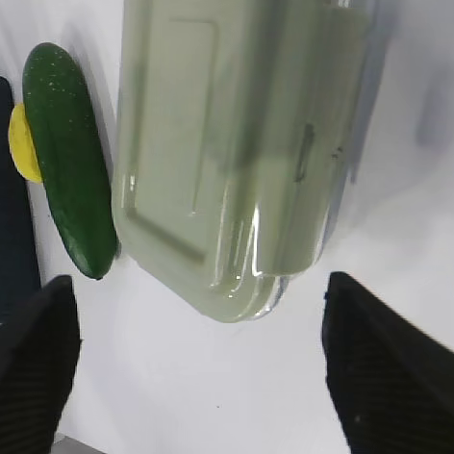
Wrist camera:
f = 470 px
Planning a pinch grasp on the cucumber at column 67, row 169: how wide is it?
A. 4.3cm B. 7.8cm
A.
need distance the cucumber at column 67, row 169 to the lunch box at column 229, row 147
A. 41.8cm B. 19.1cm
B.
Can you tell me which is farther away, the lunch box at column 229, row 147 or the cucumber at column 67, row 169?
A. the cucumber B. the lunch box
A.
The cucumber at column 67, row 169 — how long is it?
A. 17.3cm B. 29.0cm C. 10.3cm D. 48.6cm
A.
